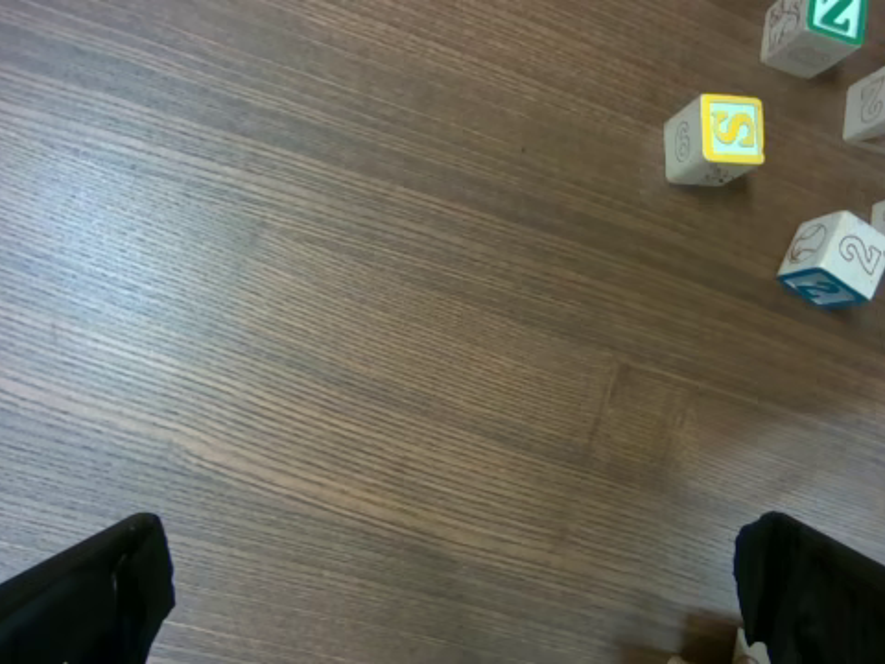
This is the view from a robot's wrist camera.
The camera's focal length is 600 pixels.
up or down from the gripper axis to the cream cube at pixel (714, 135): up
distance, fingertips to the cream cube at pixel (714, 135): 0.22 meters
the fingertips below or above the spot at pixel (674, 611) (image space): above
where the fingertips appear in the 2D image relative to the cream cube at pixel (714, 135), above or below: below
